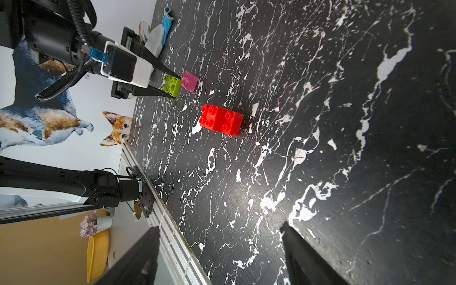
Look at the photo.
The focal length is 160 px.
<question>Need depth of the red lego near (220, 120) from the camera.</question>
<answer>~0.228 m</answer>
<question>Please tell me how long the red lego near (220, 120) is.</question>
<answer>~0.058 m</answer>
